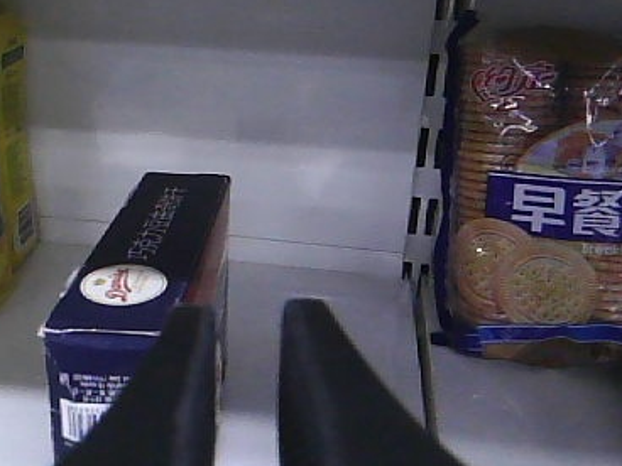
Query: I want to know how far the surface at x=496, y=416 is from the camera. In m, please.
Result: ~0.452 metres
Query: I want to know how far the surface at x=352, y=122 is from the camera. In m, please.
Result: ~0.545 metres
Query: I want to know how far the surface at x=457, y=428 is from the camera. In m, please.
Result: ~0.441 metres
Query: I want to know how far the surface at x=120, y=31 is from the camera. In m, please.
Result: ~0.527 metres
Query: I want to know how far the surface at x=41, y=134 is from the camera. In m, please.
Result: ~0.560 metres
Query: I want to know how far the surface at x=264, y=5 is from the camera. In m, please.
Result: ~0.514 metres
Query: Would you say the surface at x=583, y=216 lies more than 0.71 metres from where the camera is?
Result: Nope
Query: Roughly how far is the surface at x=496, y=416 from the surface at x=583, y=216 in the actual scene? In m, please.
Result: ~0.114 metres
